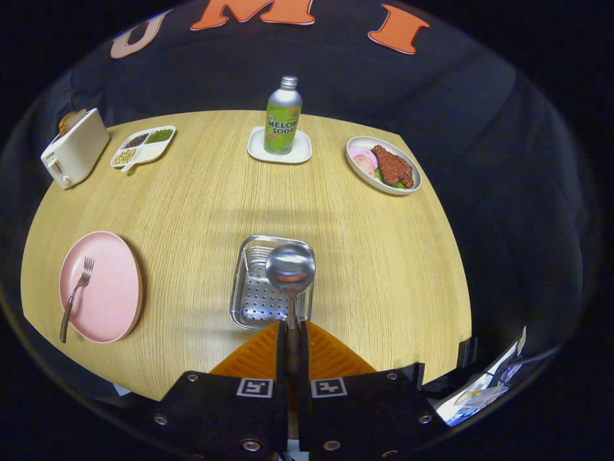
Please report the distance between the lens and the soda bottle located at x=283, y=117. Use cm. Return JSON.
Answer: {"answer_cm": 32.0}
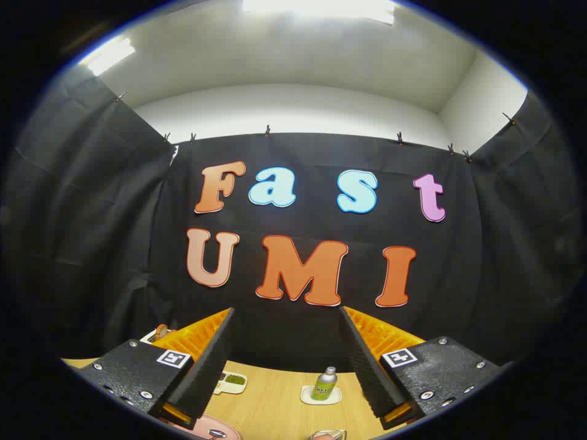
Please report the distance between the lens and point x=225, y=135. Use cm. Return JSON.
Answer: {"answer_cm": 131.3}
